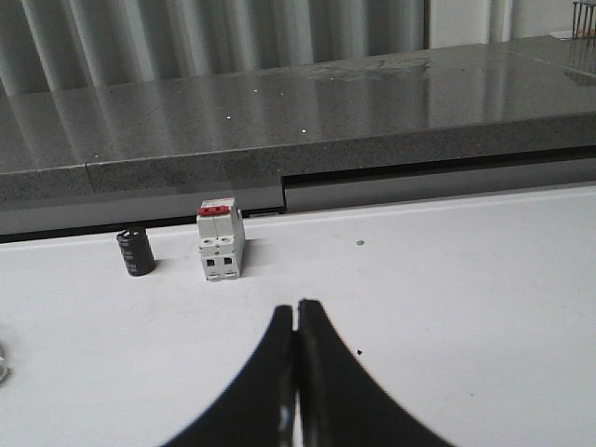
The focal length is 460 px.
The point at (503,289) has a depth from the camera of 410 mm.
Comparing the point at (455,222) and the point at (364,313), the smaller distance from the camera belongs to the point at (364,313).
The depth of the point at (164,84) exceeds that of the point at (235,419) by 937 mm.
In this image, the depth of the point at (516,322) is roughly 371 mm.
